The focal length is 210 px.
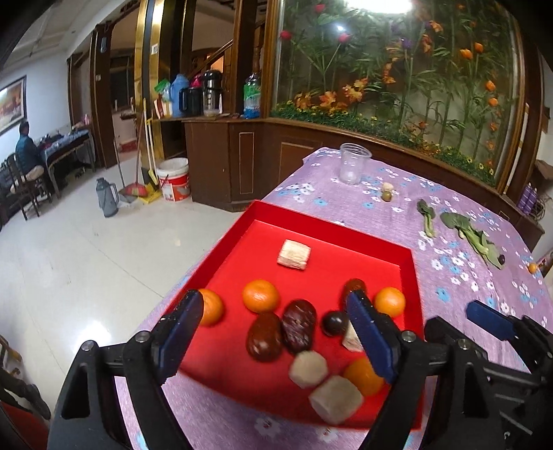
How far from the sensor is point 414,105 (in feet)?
3.224

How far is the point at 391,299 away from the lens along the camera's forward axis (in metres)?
0.191

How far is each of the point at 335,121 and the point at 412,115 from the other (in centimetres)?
51.5

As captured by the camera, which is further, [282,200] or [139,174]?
[139,174]

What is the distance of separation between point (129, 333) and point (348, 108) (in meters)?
1.792

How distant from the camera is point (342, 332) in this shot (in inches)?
6.74

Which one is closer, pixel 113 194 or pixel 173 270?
pixel 173 270

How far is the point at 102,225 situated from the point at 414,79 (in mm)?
2591

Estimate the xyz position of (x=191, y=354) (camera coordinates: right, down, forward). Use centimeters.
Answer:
(-7.4, 11.2, 15.1)

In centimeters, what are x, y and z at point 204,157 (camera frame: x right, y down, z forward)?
(-53.3, -50.4, 148.4)

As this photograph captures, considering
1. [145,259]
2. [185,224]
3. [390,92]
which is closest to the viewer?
[390,92]

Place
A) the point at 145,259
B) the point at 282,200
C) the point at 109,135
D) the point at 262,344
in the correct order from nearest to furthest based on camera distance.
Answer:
the point at 262,344 < the point at 282,200 < the point at 145,259 < the point at 109,135

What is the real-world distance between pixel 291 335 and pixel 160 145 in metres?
2.032

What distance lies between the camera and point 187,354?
0.494ft

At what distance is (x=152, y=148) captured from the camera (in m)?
1.648

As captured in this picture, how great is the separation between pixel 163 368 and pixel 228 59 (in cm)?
172.1

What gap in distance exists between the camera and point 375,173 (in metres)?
0.573

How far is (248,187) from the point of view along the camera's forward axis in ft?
5.323

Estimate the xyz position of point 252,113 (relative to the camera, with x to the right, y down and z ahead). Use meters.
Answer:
(-0.164, -0.754, 1.310)

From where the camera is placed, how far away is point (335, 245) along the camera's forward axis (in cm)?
28.8

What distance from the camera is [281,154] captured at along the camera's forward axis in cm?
143.1

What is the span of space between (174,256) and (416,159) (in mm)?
1651

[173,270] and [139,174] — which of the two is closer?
[173,270]
